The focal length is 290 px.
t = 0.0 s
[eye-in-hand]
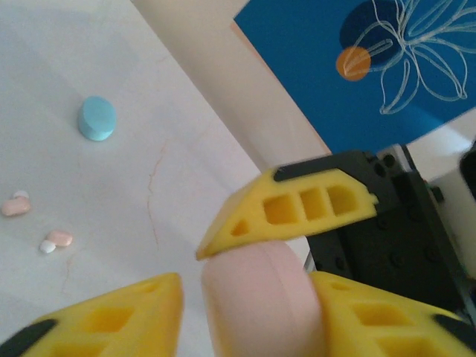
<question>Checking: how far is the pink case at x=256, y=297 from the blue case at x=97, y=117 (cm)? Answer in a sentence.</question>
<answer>I'd say 36.1 cm.</answer>
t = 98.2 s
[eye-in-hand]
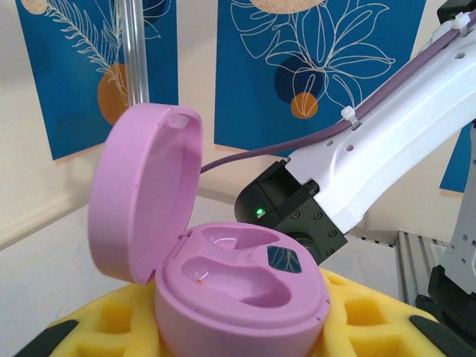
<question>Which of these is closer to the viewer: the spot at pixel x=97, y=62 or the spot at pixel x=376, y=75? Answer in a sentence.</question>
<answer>The spot at pixel x=376, y=75 sits closer.</answer>
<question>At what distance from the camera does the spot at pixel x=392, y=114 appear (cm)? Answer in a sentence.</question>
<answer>That's 19.8 cm.</answer>
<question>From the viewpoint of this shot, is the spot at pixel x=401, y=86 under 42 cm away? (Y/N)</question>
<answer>Y.</answer>
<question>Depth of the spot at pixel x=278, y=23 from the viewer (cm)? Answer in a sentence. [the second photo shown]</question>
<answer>I'd say 62.8 cm.</answer>
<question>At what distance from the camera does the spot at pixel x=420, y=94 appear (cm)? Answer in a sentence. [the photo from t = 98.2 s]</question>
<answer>I'd say 19.4 cm.</answer>
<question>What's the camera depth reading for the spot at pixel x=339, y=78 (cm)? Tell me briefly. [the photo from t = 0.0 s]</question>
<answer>About 57.1 cm from the camera.</answer>
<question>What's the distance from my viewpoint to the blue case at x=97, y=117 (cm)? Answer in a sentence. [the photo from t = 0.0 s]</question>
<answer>The blue case at x=97, y=117 sits about 36.6 cm away.</answer>
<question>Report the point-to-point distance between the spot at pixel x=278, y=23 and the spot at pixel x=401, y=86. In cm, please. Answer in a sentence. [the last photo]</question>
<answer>That's roughly 49.9 cm.</answer>
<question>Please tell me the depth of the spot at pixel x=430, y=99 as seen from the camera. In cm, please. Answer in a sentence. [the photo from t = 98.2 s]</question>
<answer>The camera is 19.2 cm from the spot at pixel x=430, y=99.</answer>
